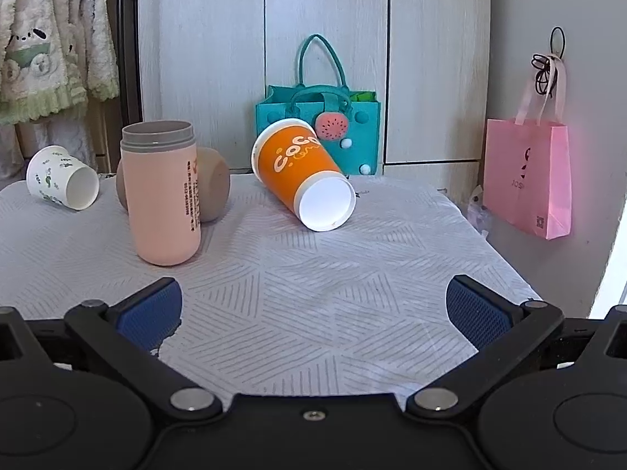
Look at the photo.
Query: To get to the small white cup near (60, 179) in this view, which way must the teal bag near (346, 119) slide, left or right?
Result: Left.
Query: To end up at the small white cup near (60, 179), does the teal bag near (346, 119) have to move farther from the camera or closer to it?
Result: Closer.
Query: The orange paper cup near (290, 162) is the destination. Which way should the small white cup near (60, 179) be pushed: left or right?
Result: Right.
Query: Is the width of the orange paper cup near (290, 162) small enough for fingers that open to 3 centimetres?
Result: No.
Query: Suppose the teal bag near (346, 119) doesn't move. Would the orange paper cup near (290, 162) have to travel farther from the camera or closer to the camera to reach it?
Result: Farther.
